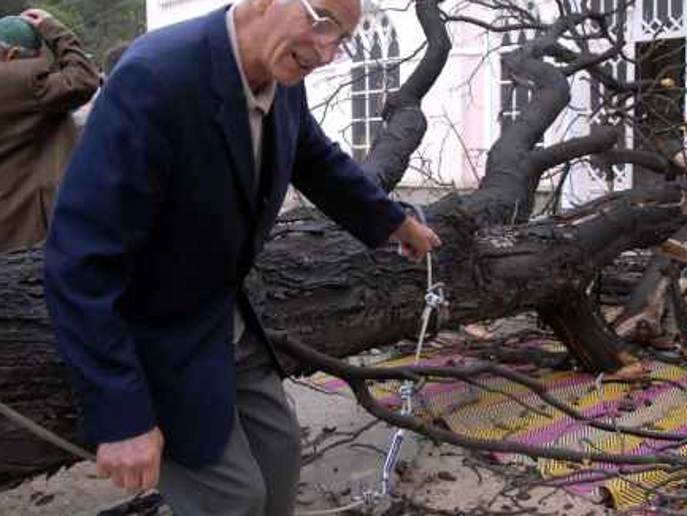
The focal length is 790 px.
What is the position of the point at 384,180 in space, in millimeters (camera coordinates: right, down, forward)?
(204, -384, 3889)

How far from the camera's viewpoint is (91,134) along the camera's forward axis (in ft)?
4.73

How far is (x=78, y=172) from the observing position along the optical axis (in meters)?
1.42

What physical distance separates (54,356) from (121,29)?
108ft

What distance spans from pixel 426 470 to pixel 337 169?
160 centimetres

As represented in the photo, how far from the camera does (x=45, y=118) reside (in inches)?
118

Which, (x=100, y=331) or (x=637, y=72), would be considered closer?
(x=100, y=331)

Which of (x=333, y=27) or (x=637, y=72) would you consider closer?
(x=333, y=27)

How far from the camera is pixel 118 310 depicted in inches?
61.0

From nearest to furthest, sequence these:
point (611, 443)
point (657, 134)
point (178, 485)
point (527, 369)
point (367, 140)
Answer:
point (178, 485) → point (611, 443) → point (527, 369) → point (657, 134) → point (367, 140)

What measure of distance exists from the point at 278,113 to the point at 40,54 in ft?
5.86

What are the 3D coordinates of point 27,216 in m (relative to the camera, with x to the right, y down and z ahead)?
(-1.16, -0.16, 3.02)

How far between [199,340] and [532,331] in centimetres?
381

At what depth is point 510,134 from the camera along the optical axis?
4329mm

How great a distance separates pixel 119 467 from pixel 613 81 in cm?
506

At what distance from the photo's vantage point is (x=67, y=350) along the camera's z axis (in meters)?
1.42

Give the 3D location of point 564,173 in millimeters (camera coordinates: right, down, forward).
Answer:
(1478, -563, 5203)

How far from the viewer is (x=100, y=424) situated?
142cm

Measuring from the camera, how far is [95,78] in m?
3.00

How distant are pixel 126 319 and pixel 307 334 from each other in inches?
45.2

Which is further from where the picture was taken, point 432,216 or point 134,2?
point 134,2

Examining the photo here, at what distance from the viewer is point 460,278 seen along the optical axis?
321 centimetres

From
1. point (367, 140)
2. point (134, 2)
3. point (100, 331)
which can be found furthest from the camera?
point (134, 2)
